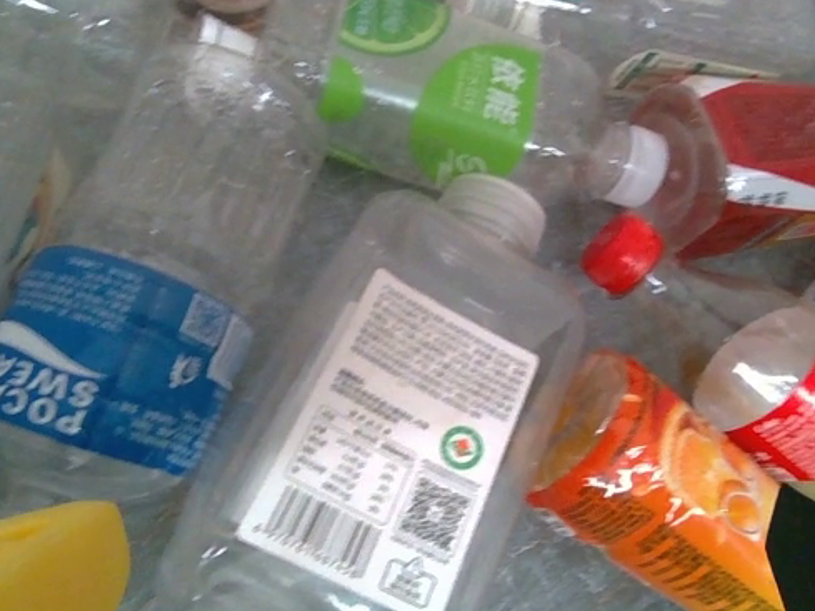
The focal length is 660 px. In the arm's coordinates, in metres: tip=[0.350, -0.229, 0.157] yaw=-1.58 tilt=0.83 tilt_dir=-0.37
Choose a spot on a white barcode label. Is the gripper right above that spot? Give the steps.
White barcode label: at (369, 500)
Spot straight below the gripper: (324, 505)
Offset right in the image ≈ 0.012 m
Offset up in the image ≈ 0.001 m
Image right, in the arm's axes = (cos(yaw), sin(yaw)) = (cos(-1.58), sin(-1.58)) = (-0.009, -1.000)
Image up, in the arm's axes = (-sin(yaw), cos(yaw)) = (1.000, -0.009)
Move = offset right × image right + offset up × image up = 0.012 × (-0.009, -1.000) + 0.001 × (1.000, -0.009) = (0.001, -0.012) m
New position = tip + move = (0.350, -0.229) + (0.001, -0.012) = (0.351, -0.241) m
Distance to move = √(0.001² + (-0.012)²) = 0.012 m
Lined up (within 0.02 m)? 0.012 < 0.02, so yes
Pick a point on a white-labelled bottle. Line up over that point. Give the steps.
White-labelled bottle: at (654, 7)
Spot straight below the gripper: (324, 505)
Offset right in the image ≈ 0.127 m
Offset up in the image ≈ 0.194 m
Image right, in the arm's axes = (cos(yaw), sin(yaw)) = (cos(-1.58), sin(-1.58)) = (-0.009, -1.000)
Image up, in the arm's axes = (-sin(yaw), cos(yaw)) = (1.000, -0.009)
Move = offset right × image right + offset up × image up = 0.127 × (-0.009, -1.000) + 0.194 × (1.000, -0.009) = (0.193, -0.129) m
New position = tip + move = (0.350, -0.229) + (0.193, -0.129) = (0.543, -0.358) m
Distance to move = √(0.193² + (-0.129)²) = 0.232 m
Lined up before moving (within 0.02 m)? 0.232 ≥ 0.02, so no
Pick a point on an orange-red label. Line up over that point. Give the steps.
Orange-red label: at (662, 491)
Spot straight below the gripper: (324, 505)
Offset right in the image ≈ 0.101 m
Offset up in the image ≈ 0.003 m
Image right, in the arm's axes = (cos(yaw), sin(yaw)) = (cos(-1.58), sin(-1.58)) = (-0.009, -1.000)
Image up, in the arm's axes = (-sin(yaw), cos(yaw)) = (1.000, -0.009)
Move = offset right × image right + offset up × image up = 0.101 × (-0.009, -1.000) + 0.003 × (1.000, -0.009) = (0.002, -0.101) m
New position = tip + move = (0.350, -0.229) + (0.002, -0.101) = (0.352, -0.330) m
Distance to move = √(0.002² + (-0.101)²) = 0.101 m
Lined up before moving (within 0.02 m)? 0.101 ≥ 0.02, so no
